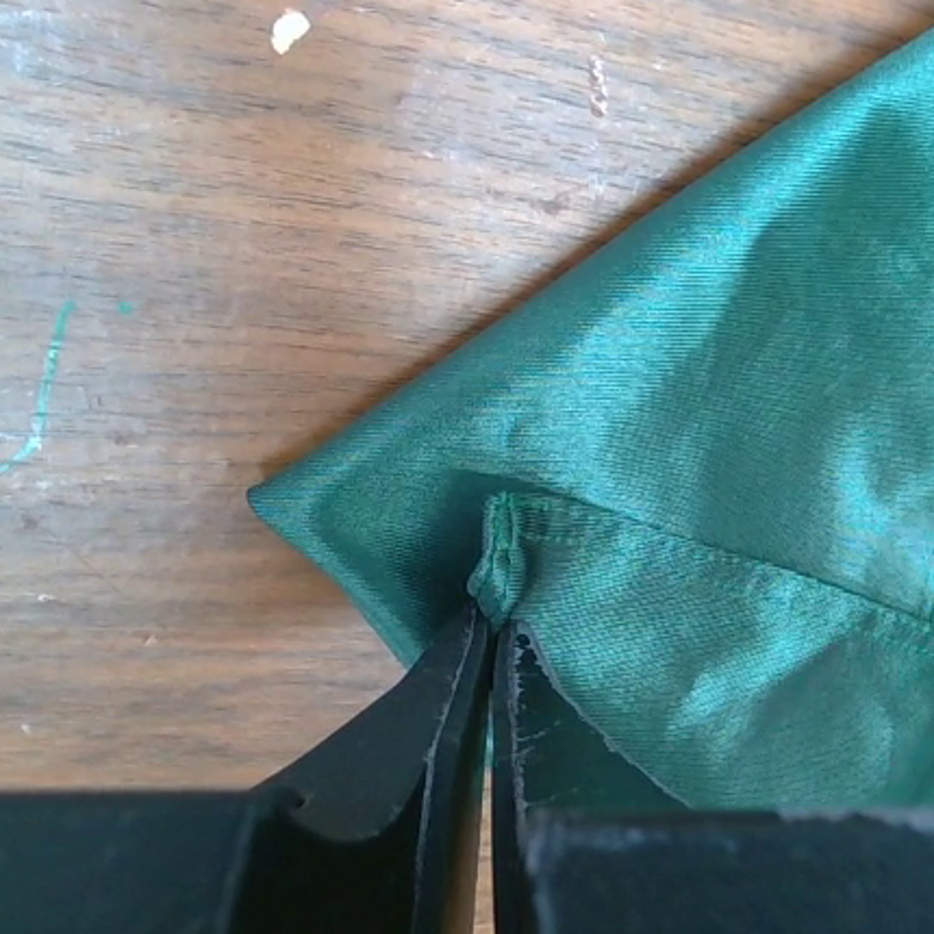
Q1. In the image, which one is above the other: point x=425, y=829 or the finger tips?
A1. The finger tips.

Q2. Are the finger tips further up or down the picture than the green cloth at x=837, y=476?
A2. Down.

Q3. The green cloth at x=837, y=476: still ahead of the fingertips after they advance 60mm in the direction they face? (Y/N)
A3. N.

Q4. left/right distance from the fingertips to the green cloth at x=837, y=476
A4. Right by 70mm.

